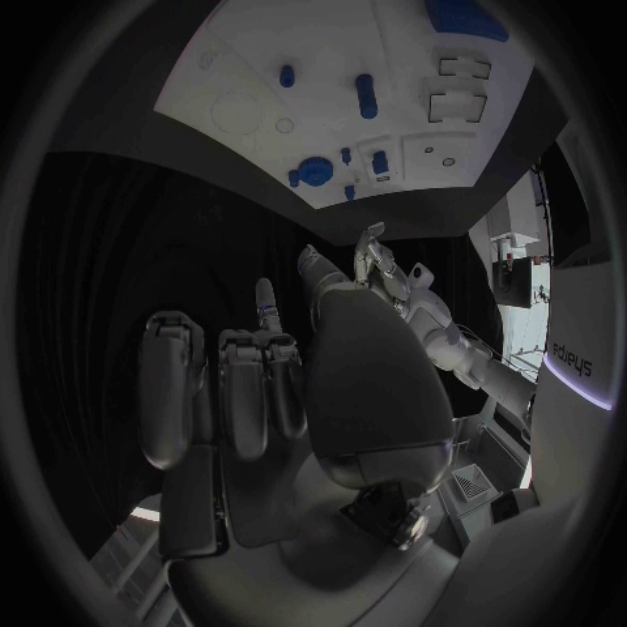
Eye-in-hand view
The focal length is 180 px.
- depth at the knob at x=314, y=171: 25.8cm.
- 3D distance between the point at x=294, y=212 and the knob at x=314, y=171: 21.7cm.
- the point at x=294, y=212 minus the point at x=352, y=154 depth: 23.1cm.
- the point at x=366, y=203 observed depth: 40.3cm.
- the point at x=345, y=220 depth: 52.3cm.
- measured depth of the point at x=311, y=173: 26.0cm.
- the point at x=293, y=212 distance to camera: 46.0cm.
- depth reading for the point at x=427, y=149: 18.4cm.
